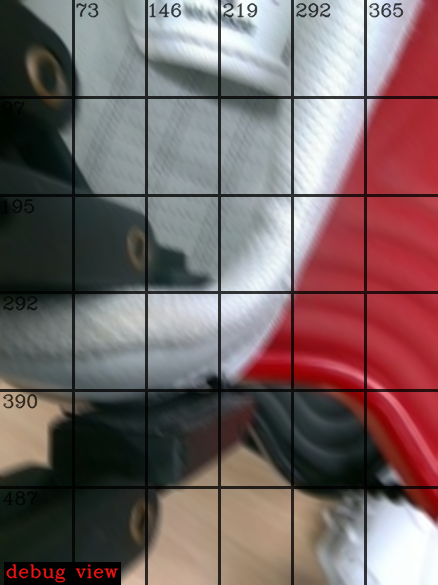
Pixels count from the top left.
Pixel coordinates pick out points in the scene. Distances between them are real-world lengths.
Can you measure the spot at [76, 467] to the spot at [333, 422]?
Somewhere around 38.6 cm.
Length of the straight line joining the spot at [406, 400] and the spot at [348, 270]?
I get 6.7 cm.
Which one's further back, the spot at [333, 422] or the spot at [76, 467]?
The more distant is the spot at [333, 422].
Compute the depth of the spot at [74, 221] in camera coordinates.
I'd say 6.2 cm.
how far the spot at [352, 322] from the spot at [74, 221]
About 18.3 cm, straight-line.
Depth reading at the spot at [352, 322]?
The camera is 22.4 cm from the spot at [352, 322].
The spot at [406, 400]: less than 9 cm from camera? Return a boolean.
False
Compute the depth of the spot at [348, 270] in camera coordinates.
Depth: 23.2 cm.
